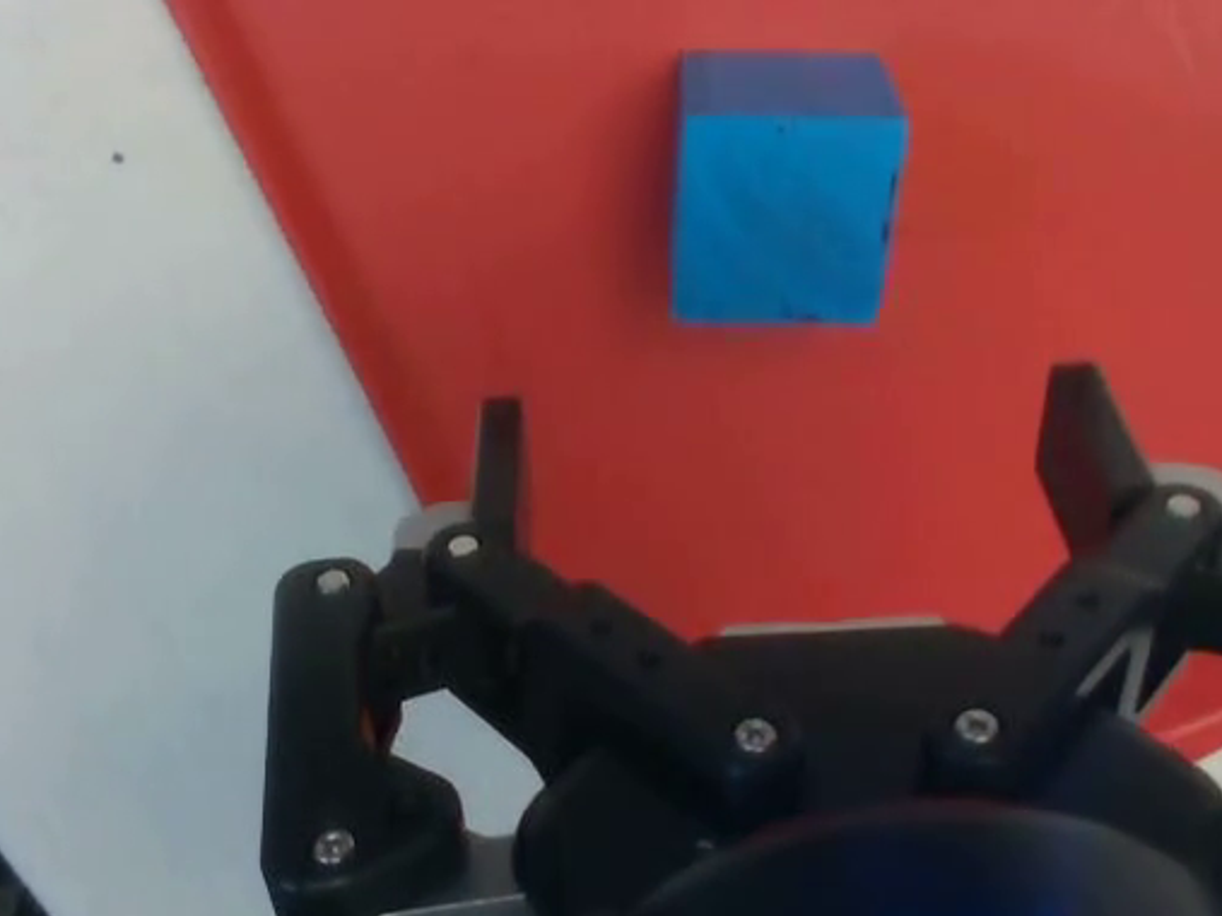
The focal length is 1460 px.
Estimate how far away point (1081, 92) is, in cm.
36.4
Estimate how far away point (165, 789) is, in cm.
51.7
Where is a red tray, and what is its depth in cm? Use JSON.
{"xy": [1150, 268], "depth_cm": 39.1}
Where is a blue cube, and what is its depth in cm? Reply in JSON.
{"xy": [789, 184], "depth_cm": 32.4}
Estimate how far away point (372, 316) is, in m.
0.40
